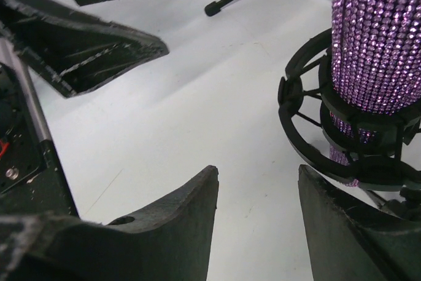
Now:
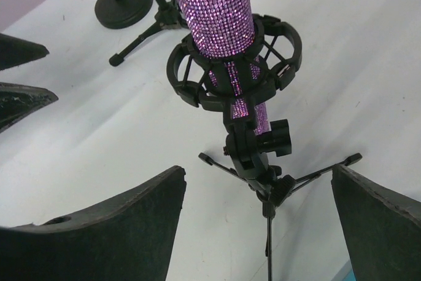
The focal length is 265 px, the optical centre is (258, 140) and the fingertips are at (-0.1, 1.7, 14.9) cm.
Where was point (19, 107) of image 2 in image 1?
[126, 57]
